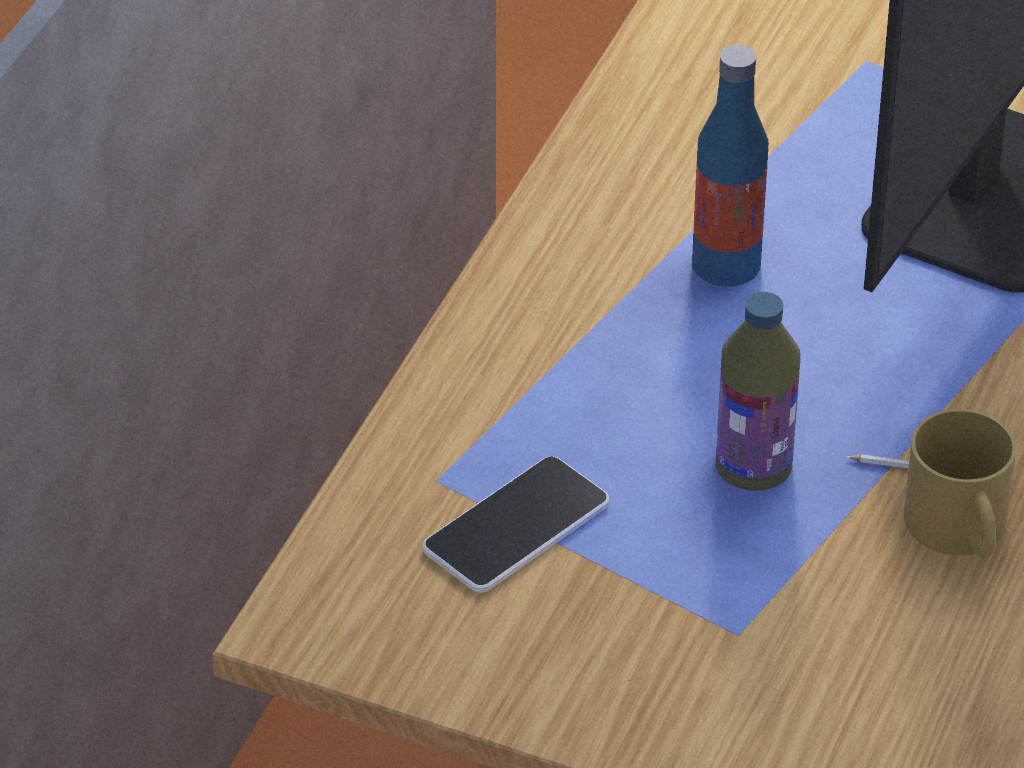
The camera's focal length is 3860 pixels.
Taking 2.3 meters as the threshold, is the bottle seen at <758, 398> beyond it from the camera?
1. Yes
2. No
1
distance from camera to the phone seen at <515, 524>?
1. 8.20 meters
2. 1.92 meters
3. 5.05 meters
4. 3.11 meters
4
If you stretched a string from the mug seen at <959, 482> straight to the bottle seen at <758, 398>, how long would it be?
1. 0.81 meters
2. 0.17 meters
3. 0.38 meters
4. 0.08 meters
2
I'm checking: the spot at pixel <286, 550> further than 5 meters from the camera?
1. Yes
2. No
2
